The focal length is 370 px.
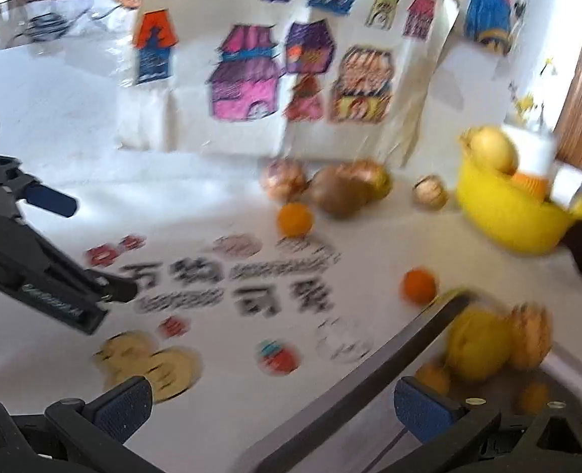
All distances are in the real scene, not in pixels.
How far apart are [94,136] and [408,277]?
0.360 m

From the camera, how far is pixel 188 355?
0.245 m

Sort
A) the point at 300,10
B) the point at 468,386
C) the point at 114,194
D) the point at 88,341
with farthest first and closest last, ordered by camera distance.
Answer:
the point at 114,194
the point at 300,10
the point at 468,386
the point at 88,341

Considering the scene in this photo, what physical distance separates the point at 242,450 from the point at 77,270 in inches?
5.66

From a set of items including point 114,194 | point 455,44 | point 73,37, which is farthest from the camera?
point 455,44

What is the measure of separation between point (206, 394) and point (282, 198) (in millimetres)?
242

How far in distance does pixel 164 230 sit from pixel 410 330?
243mm

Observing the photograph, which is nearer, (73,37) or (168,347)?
(168,347)

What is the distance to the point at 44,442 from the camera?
0.205 ft

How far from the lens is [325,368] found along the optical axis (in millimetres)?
257

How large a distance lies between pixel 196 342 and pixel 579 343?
1.339 ft

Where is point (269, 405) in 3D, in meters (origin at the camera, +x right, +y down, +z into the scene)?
(-0.013, 0.108, 0.225)

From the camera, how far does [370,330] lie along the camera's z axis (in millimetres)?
295

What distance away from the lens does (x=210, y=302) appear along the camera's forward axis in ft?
0.948

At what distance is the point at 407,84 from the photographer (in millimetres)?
443

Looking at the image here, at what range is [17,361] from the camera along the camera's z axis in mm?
206

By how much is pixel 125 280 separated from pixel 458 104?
19.24 inches

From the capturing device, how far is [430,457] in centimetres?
5.9

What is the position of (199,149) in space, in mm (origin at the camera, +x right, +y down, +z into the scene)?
(-100, -99, 405)

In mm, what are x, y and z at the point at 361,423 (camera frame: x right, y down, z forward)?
(48, 121, 222)

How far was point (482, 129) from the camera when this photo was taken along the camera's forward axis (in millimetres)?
395

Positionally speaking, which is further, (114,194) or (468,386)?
(114,194)

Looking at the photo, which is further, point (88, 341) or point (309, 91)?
point (309, 91)
